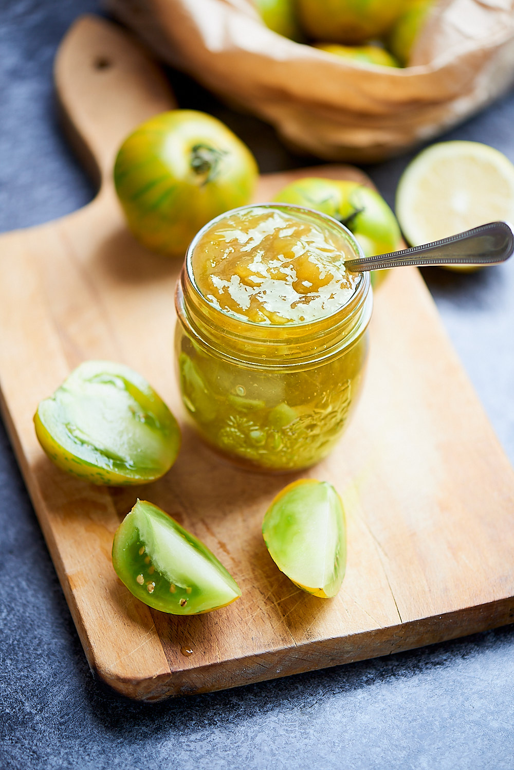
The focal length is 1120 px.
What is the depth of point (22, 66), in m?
0.617
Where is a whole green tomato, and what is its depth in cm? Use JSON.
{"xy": [180, 177], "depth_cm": 48.8}
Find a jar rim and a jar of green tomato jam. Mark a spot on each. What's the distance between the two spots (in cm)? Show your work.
Jar rim: pixel (281, 207), depth ≈ 42.0 cm
Jar of green tomato jam: pixel (272, 335), depth ≈ 38.1 cm
Offset across the image ≈ 5.0 cm
Depth offset = 42.0 - 38.1 = 3.9 cm
Distance = sqrt(offset across the image^2 + depth offset^2) = sqrt(5.0^2 + 3.9^2) = 6.3 cm
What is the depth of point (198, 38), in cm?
54.8
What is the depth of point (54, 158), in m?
0.571
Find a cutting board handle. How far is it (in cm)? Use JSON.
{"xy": [106, 89], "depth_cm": 57.4}
